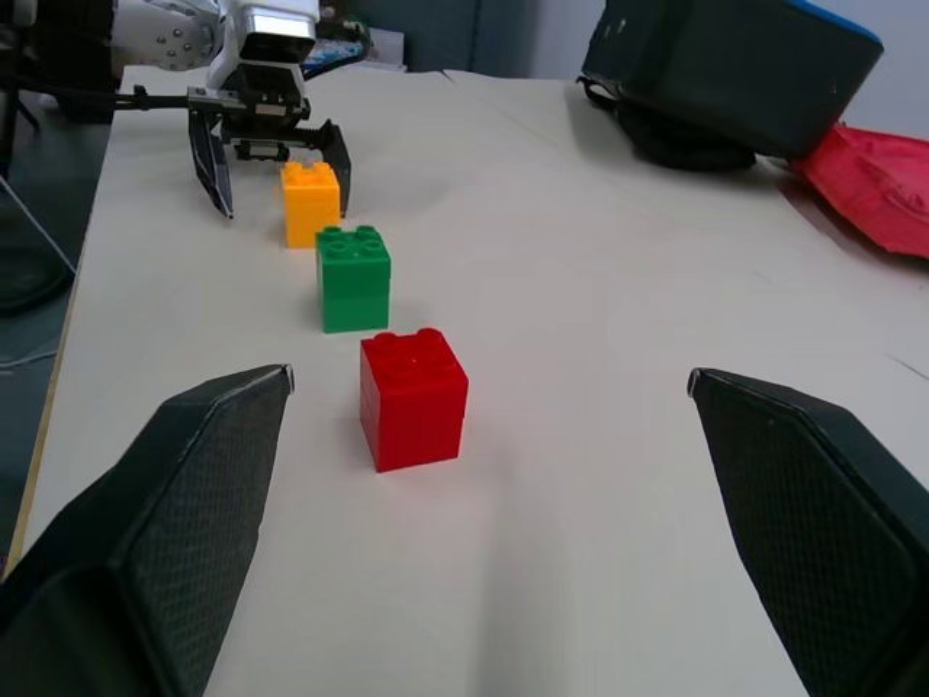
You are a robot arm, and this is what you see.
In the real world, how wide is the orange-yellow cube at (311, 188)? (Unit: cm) 3 cm
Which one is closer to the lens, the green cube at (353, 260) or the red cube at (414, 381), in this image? the red cube
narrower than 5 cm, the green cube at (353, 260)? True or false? true
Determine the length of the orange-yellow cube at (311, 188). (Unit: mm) 46 mm
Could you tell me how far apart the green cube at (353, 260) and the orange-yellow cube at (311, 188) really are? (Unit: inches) 3 in
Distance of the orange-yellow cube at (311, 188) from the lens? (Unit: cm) 32 cm
